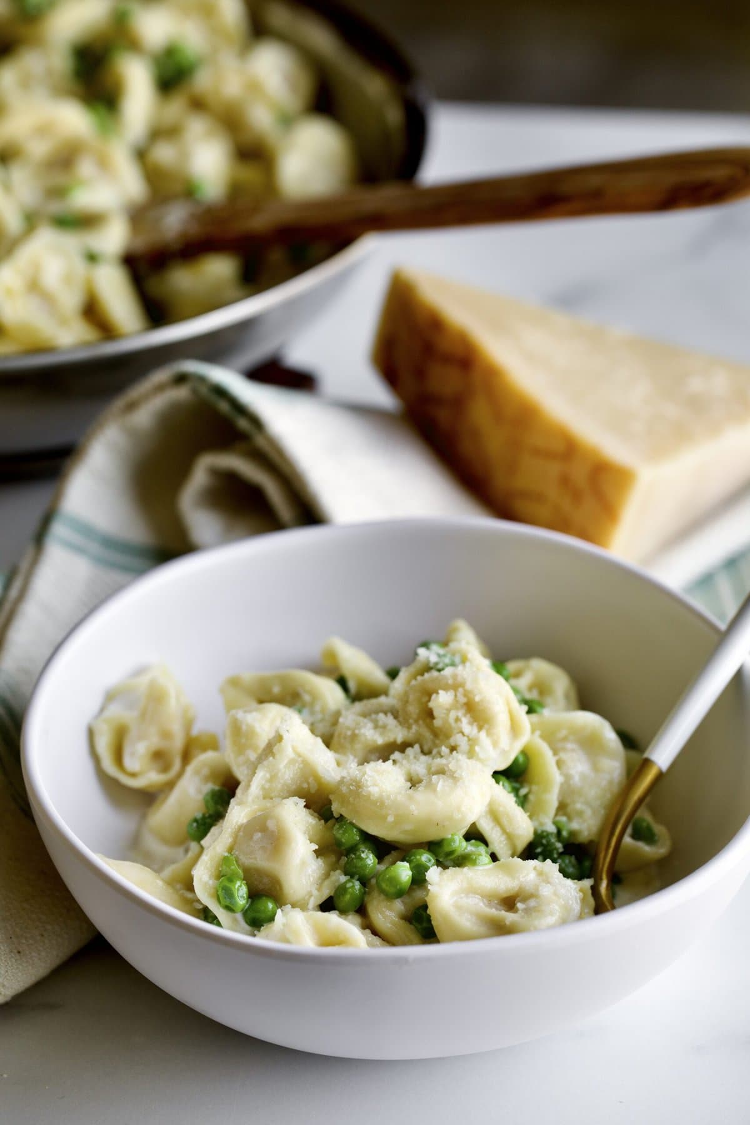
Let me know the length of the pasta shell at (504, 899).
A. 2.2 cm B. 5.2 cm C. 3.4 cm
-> C. 3.4 cm
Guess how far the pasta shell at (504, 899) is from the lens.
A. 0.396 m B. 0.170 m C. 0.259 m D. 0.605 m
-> A. 0.396 m
